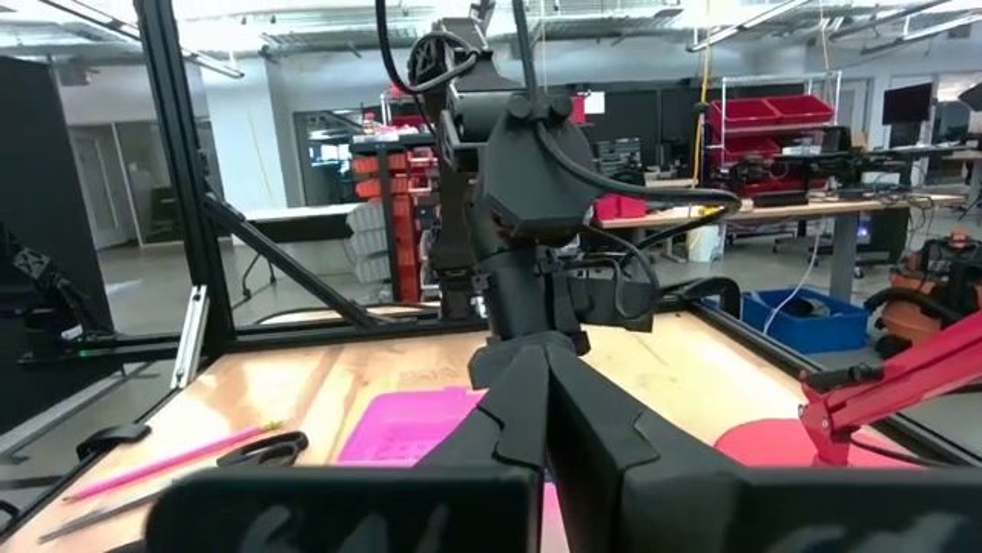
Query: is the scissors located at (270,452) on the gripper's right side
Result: No.
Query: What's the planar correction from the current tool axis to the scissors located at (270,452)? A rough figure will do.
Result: It's 9 inches left and 10 inches down.
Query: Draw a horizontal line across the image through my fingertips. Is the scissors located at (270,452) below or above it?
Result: The scissors located at (270,452) appears below the fingertips in the image.
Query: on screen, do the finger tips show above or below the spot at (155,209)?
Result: In the photo, the finger tips are below the spot at (155,209).
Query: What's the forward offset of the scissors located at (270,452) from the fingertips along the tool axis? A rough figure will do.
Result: Close to 11 inches.
